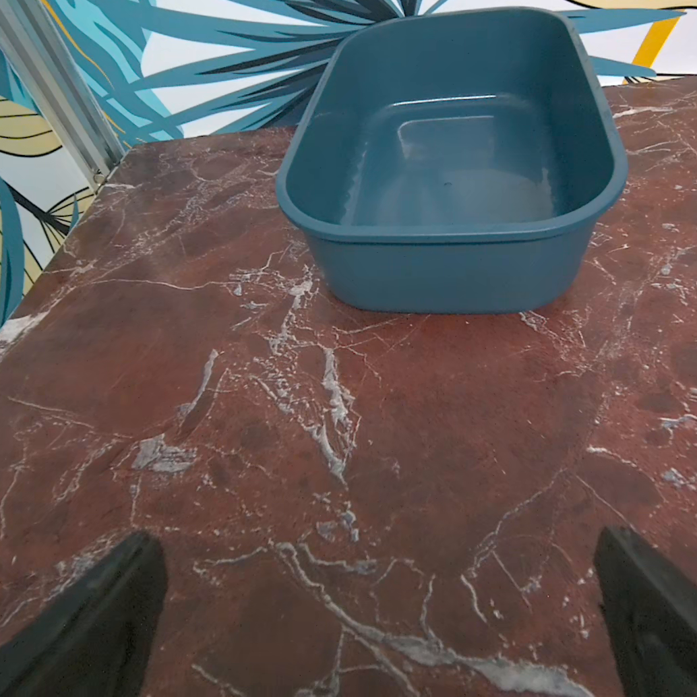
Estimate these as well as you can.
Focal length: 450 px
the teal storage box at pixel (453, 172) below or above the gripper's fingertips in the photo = Above
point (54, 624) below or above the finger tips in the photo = Below
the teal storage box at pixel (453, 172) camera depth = 0.329 m
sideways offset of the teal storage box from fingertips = Right by 0.055 m
